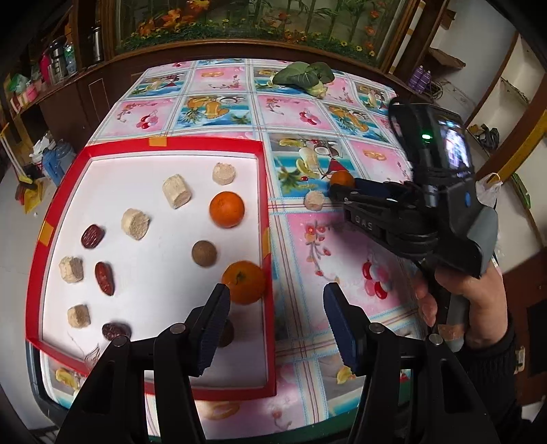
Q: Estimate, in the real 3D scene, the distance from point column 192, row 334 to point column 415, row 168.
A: 14.6 centimeters
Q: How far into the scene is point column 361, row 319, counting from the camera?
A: 8.0 centimeters
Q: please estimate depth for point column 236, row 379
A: 13.6 centimeters
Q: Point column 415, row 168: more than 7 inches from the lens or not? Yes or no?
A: no
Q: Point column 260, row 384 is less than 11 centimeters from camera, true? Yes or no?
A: no
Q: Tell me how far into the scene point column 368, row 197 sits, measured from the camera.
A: 16.9 centimeters
